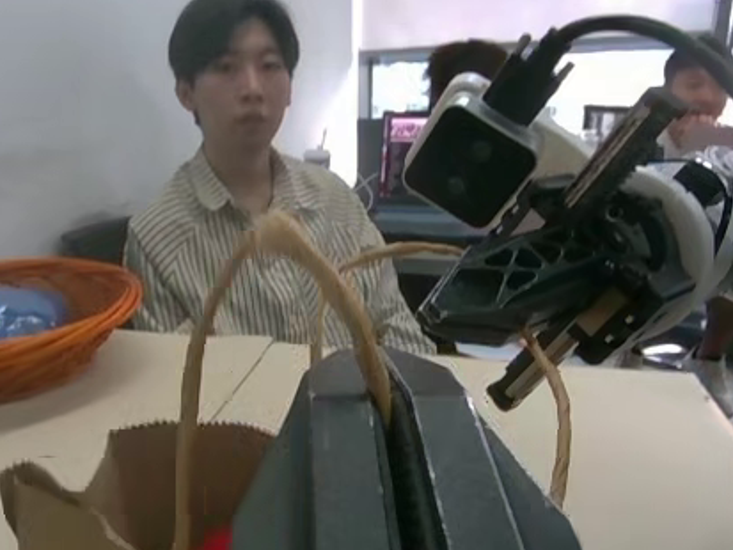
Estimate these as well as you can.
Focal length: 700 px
Is the distance from the camera to the spot at pixel (x=646, y=279) smaller than the distance from the camera to the spot at pixel (x=110, y=534)? Answer yes or no.
no

What distance is the striped shirt seen at (x=212, y=226) from the camera at?
100.3 cm

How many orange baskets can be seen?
There is one orange basket.

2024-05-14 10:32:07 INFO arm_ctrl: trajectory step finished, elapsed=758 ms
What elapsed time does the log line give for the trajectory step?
The log line gives an elapsed time of 758 ms.

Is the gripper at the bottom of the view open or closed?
The gripper is closed, with a twisted handle pinched between its jaws.

how far away is the striped shirt seen at (x=212, y=226) from the spot at pixel (x=110, y=534)
86.2 cm

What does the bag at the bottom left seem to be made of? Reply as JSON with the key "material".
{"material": "brown paper"}

How far does the spot at pixel (x=187, y=183) lie from the point of view of this shot?
101.7 cm

